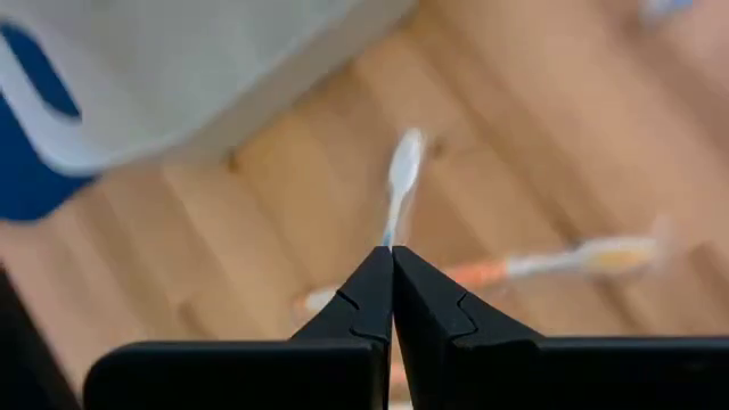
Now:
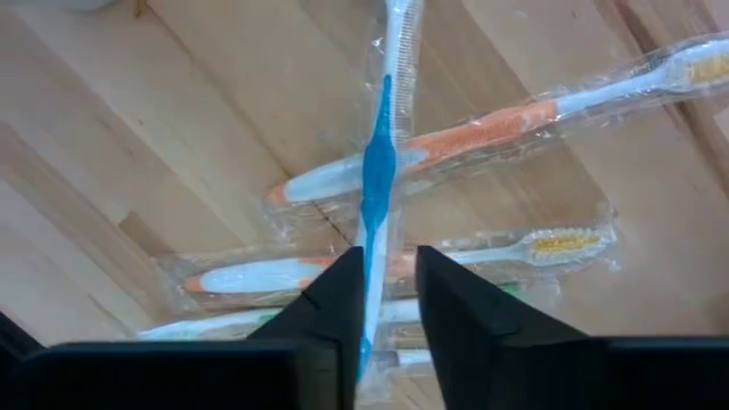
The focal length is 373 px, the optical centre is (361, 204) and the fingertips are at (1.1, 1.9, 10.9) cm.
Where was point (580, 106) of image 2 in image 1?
[524, 271]
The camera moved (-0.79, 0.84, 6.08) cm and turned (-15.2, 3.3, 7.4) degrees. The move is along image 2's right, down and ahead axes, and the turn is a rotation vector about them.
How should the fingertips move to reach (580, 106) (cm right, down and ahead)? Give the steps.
Match in image 1: (524, 271)
Lens distortion: small
Without the rotation = (524, 271) rotated by (15.2, -3.3, -7.4) degrees = (499, 152)
Parallax in x = 499 - 580 = -81 px
Pixels from centre = 499 - 361 = 138 px
Depth = (focal length * move right - pixels from centre * move ahead) / parallax = (373 * (-0.79) - 138 * 6.08) / (-81) = (-294.67 - 839.04) / (-81) = -1133.71 / (-81) = 14.0 cm
Right of the camera = (x - centre x) * depth / focal length = (580 - 361) * 14.0 / 373 = 8.2 cm
Down from the camera = (y - centre y) * depth / focal length = (106 - 204) * 14.0 / 373 = -3.7 cm
From the fingertips = (right, down, depth) - fingertips = (8.2, -3.7, 14.0) - (1.1, 1.9, 10.9) = (7.1, -5.6, 3.1) cm
Would closing now pinch that exact spot? no
